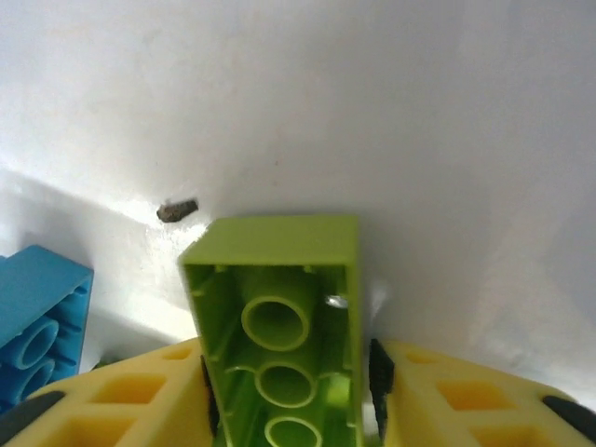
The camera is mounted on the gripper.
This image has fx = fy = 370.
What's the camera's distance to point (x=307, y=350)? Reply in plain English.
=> It's 0.077 m away.
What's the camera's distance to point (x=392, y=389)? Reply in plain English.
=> It's 0.084 m away.
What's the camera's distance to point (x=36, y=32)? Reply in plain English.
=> It's 0.077 m away.
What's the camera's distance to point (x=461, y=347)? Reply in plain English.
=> It's 0.090 m away.
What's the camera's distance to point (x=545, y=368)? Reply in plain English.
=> It's 0.088 m away.
